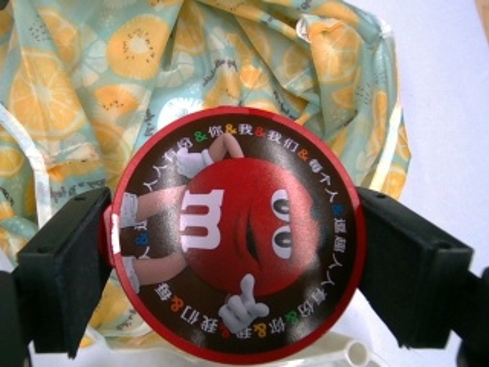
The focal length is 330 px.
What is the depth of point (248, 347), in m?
0.08
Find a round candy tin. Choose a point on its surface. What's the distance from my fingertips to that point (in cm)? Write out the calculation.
Where the fingertips would meet: at (224, 202), depth: about 11.2 cm
Round candy tin: at (237, 227), depth: about 8.2 cm
Ahead = object depth - fingertip depth = 8.2 - 11.2 = -3.0 cm
Right of the fingertips: about 0.1 cm
Down from the fingertips: about 0.4 cm
Straight-line distance = sqrt(ahead^2 + right^2 + down^2) = sqrt((-3.0)^2 + 0.1^2 + 0.4^2) = 3.0 cm
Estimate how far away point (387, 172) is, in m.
0.23
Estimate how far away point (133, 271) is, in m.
0.08
